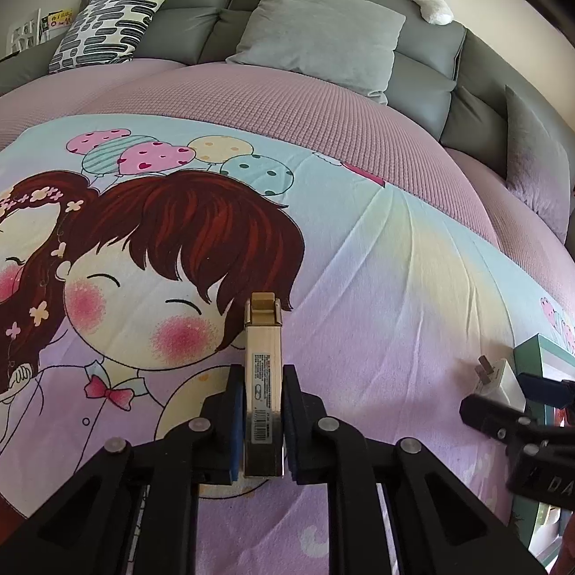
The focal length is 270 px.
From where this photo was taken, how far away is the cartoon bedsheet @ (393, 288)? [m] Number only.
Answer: 0.161
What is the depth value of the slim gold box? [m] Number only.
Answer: 0.105
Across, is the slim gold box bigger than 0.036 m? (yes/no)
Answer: no
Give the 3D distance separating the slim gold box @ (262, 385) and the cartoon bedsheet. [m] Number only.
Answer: 0.111
